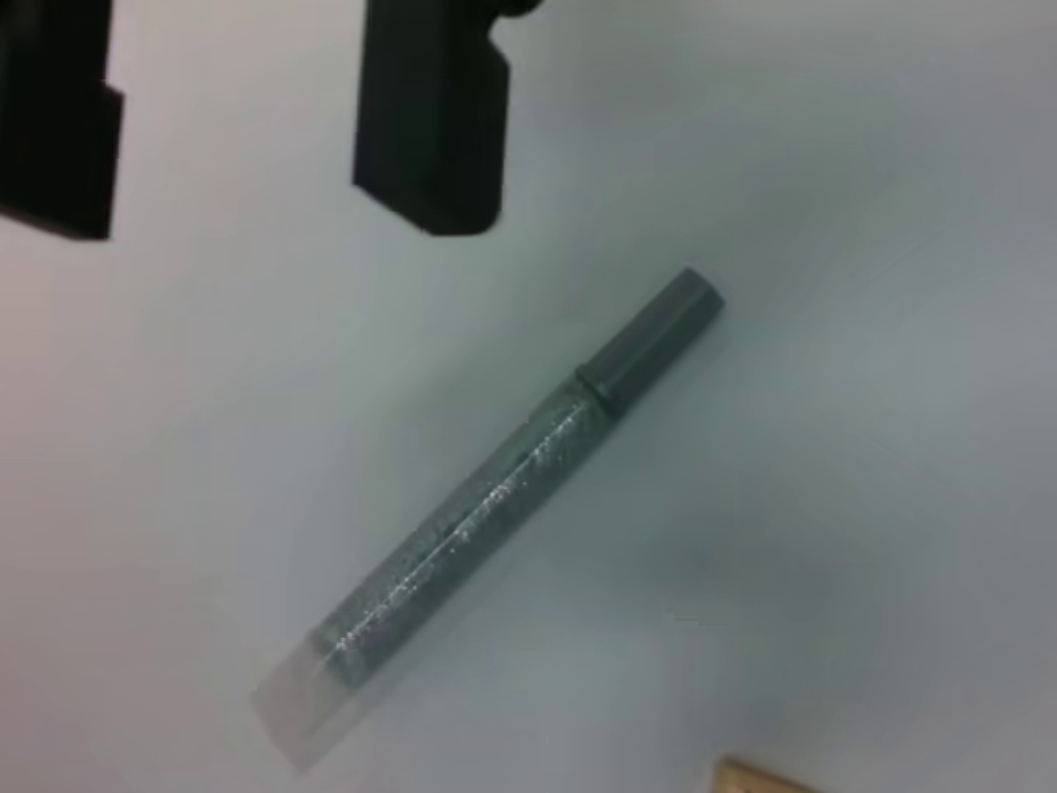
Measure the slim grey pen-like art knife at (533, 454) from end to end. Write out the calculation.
True size ≈ 13.3 cm
Endpoints: (271, 735), (701, 276)
Size in the image = √((701 - 271)² + (735 - 276)²) = 629 px
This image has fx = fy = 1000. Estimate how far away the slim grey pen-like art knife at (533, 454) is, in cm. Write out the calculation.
Depth = focal length · true size / size in the image = 1000 · 13.3 / 629 = 21.1 cm
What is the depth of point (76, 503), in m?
0.235
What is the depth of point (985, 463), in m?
0.198
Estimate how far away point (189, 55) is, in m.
0.248
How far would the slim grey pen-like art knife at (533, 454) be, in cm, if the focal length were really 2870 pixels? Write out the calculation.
Depth = focal length · true size / size in the image = 2870 · 13.3 / 629 = 60.7 cm
